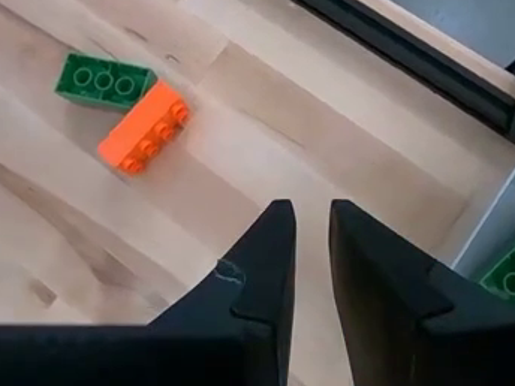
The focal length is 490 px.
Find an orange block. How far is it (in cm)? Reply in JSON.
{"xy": [148, 127], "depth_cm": 32.4}
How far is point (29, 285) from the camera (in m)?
0.336
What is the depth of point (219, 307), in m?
0.061
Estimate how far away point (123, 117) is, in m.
0.360
